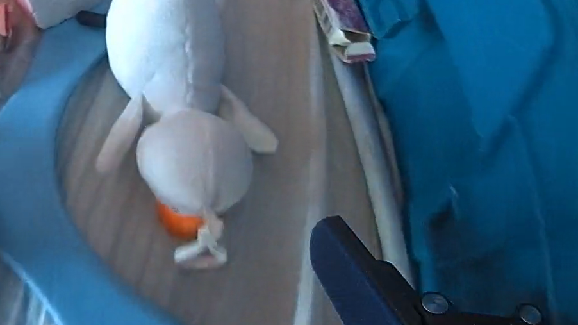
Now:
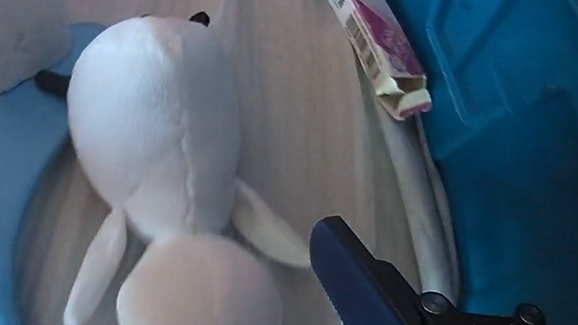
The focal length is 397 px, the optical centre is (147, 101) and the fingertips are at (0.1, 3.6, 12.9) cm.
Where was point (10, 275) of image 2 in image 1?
[52, 151]
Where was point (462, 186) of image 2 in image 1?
[400, 114]
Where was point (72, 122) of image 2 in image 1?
[108, 36]
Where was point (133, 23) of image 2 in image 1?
out of view
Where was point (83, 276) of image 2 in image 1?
[110, 137]
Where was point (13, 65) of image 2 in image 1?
[61, 6]
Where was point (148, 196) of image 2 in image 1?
[160, 81]
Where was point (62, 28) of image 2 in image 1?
out of view
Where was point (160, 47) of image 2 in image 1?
out of view
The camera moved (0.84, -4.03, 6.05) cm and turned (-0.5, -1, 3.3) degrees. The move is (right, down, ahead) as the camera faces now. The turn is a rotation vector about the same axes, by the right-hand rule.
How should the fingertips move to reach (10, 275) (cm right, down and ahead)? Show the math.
In image 1: (52, 151)
Lens distortion: too large to triangulate
Depth ≈ 12.9 cm
Right of the camera ≈ -5.0 cm
Down from the camera ≈ 6.4 cm
Offset = (right, down, depth) - fingertips = (-5.0, 6.4, 12.9) - (0.1, 3.6, 12.9) = (-5.1, 2.8, 0.0) cm
Between the fingers? no
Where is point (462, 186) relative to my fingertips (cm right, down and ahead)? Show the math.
In image 1: (400, 114)
Lens distortion: too large to triangulate
Depth ≈ 12.9 cm
Right of the camera ≈ 13.7 cm
Down from the camera ≈ 3.7 cm
Offset = (right, down, depth) - fingertips = (13.7, 3.7, 12.9) - (0.1, 3.6, 12.9) = (13.6, 0.1, 0.0) cm
Between the fingers? no
